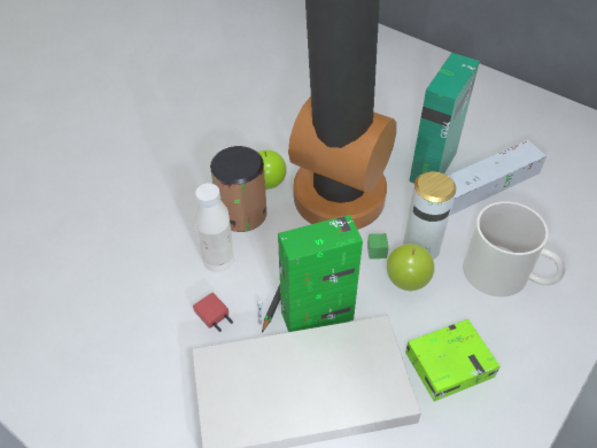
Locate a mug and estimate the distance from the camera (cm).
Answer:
(513, 237), 90.3 cm

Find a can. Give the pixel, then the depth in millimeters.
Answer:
(429, 211), 829 millimeters

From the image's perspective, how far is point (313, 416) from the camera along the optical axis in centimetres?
73.9

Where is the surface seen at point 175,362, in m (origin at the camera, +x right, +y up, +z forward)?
(-0.157, -0.176, 0.815)

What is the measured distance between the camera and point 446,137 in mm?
918

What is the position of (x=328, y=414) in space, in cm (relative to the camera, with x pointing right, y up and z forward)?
(3.5, -21.9, 74.1)

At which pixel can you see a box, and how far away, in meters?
(496, 174), 0.971 meters

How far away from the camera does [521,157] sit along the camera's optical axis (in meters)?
0.99

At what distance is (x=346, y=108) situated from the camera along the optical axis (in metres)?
0.80

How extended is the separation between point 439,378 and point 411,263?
153mm

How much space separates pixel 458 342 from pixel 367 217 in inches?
9.08

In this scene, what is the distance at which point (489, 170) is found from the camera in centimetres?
97.5

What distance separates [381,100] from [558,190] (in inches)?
13.08

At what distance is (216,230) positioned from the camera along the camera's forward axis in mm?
836

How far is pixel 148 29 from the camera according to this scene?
1.29 meters

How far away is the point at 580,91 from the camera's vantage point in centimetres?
112.4

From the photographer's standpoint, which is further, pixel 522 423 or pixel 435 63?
pixel 435 63

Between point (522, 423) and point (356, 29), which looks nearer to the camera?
point (356, 29)

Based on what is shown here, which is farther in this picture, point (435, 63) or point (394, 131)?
point (435, 63)

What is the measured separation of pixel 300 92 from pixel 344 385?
583mm
